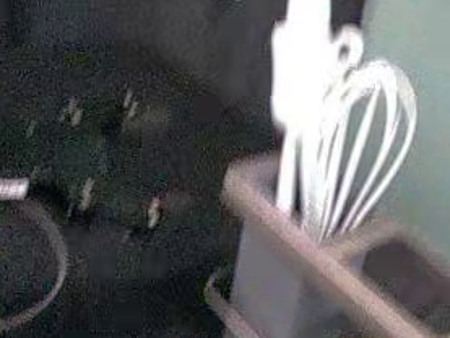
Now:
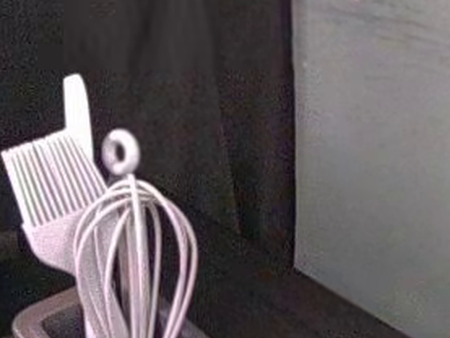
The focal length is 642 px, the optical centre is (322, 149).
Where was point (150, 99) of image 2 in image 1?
[225, 28]
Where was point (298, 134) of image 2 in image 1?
hidden
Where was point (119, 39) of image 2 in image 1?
out of view
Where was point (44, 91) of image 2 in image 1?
[134, 2]
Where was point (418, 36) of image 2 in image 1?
out of view
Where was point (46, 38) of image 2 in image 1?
out of view
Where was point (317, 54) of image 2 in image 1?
[386, 12]
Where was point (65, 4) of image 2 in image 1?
out of view
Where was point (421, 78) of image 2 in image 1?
out of view
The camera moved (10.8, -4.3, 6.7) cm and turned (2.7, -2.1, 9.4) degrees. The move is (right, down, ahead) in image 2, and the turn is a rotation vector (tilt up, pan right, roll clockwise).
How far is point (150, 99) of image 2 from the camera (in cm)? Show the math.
Same point in image 1: (225, 28)
Lens distortion: small
Without the rotation = (225, 28) rotated by (-2.7, 2.1, -9.4) degrees = (234, 75)
Parallax in x = 234 − 150 = 84 px
Pixels from centre = 234 − 322 = -88 px
Depth = (focal length × move right − pixels from centre × move ahead) ÷ parallax = (642 × 10.8 − (-88) × 6.7) ÷ 84 = (6933.6 − (-589.6)) ÷ 84 = 7523.2 ÷ 84 = 89.6 cm
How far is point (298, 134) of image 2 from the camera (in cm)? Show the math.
Same point in image 1: hidden, so can't triangulate
Depth by eye ≈ 97.6 cm
